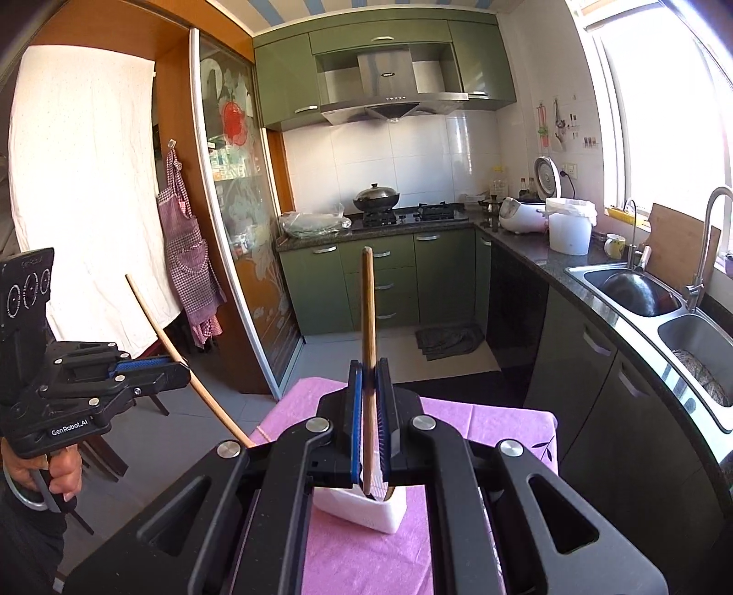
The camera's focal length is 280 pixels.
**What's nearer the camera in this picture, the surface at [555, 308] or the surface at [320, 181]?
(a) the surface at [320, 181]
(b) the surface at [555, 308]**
b

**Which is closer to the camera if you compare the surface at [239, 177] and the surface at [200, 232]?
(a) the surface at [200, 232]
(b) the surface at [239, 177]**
a

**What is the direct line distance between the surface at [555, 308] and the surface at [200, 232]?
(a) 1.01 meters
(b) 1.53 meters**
b

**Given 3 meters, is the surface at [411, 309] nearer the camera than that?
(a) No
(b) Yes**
b

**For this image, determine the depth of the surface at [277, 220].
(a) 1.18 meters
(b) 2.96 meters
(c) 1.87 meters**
c

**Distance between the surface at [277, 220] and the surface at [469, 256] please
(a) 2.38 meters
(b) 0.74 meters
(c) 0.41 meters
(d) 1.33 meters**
d

